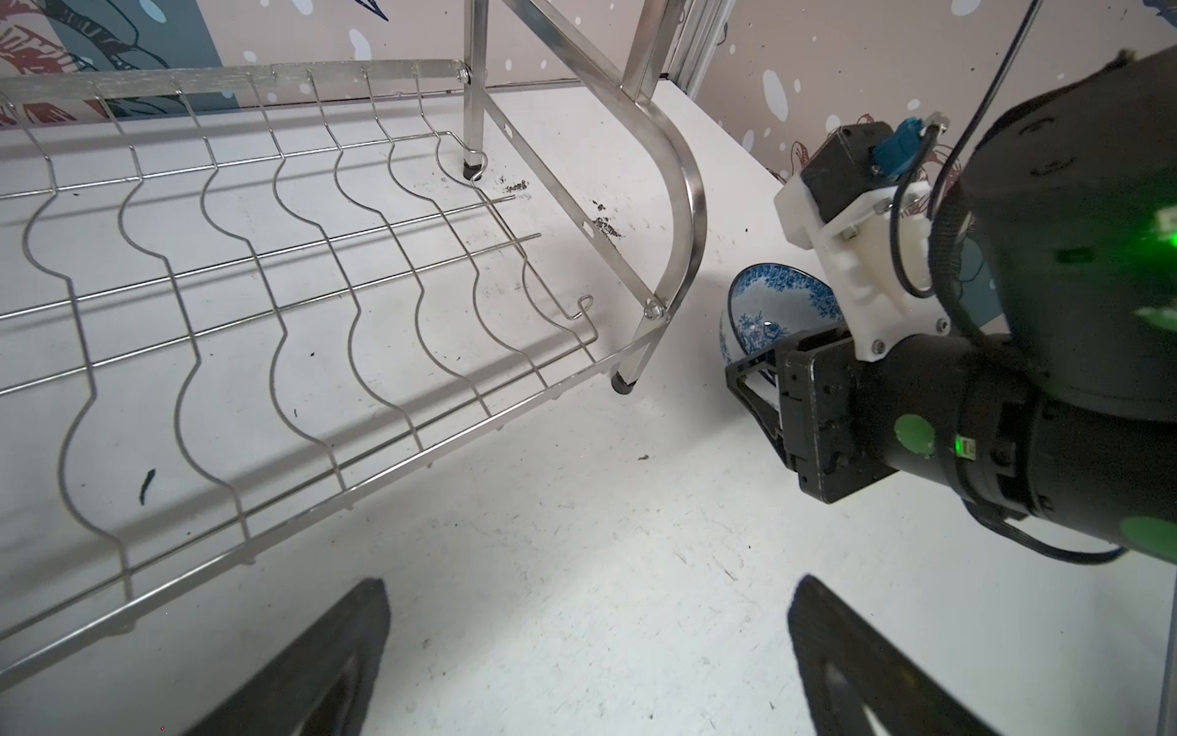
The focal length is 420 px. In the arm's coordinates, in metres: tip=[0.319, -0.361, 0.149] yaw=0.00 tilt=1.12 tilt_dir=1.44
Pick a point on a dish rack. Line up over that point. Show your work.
Dish rack: pixel (235, 282)
Going straight down, the gripper lands at: (511, 646)
Error right in the picture ≈ -0.191 m
Error up in the picture ≈ 0.178 m
Picture right, in the arm's axes = (cos(yaw), sin(yaw)) = (cos(0.00), sin(0.00)) = (1.000, 0.000)
Picture up, in the arm's axes = (-sin(yaw), cos(yaw)) = (0.000, 1.000)
Move = error right × picture right + error up × picture up = -0.191 × (1.000, 0.000) + 0.178 × (0.000, 1.000) = (-0.191, 0.178) m
Goal = tip + move = (0.319, -0.361) + (-0.191, 0.178) = (0.128, -0.183) m
Length of the move = √((-0.191)² + 0.178²) = 0.261 m
Already lined up (within 0.02 m)? 0.261 ≥ 0.02, so no
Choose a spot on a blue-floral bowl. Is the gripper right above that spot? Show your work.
Blue-floral bowl: pixel (778, 302)
Going straight down, the gripper lands at: (511, 646)
Error right in the picture ≈ 0.186 m
Error up in the picture ≈ 0.212 m
Picture right, in the arm's axes = (cos(yaw), sin(yaw)) = (cos(0.00), sin(0.00)) = (1.000, 0.000)
Picture up, in the arm's axes = (-sin(yaw), cos(yaw)) = (0.000, 1.000)
Move = error right × picture right + error up × picture up = 0.186 × (1.000, 0.000) + 0.212 × (0.000, 1.000) = (0.186, 0.212) m
Goal = tip + move = (0.319, -0.361) + (0.186, 0.212) = (0.505, -0.149) m
Length of the move = √(0.186² + 0.212²) = 0.282 m
Lined up (within 0.02 m)? 0.282 ≥ 0.02, so no
